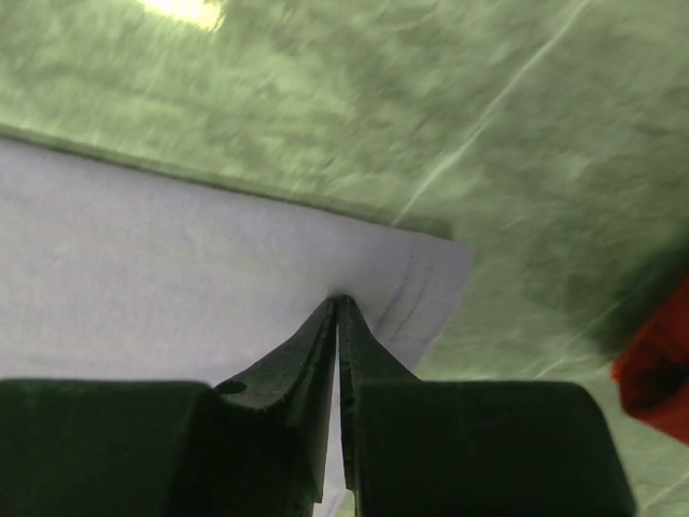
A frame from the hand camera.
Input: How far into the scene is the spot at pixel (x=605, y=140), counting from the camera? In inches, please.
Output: 5.3 inches
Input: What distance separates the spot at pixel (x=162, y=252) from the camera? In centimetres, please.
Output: 13.6 centimetres
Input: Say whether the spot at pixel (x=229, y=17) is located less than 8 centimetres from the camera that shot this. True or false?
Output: false
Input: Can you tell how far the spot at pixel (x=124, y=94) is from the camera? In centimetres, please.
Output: 11.4 centimetres
